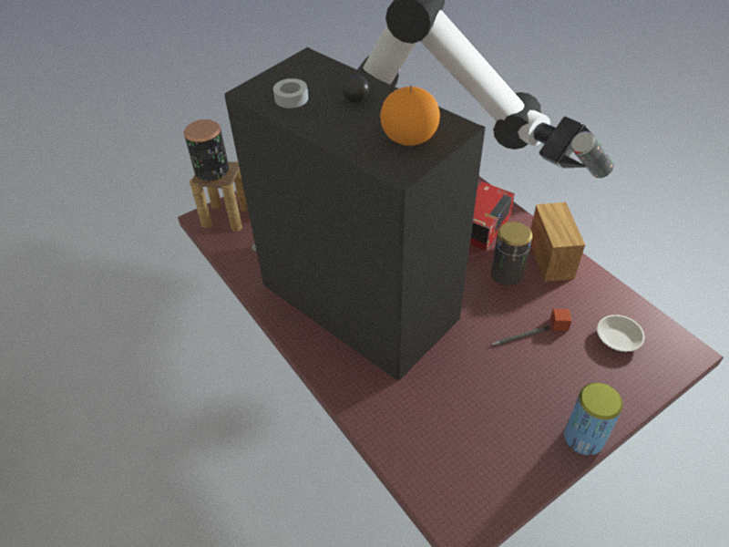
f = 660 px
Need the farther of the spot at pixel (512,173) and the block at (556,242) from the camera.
spot at pixel (512,173)
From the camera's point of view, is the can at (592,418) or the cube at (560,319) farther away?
cube
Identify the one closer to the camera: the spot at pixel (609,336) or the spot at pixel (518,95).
spot at pixel (609,336)
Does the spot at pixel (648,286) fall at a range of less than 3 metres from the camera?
yes
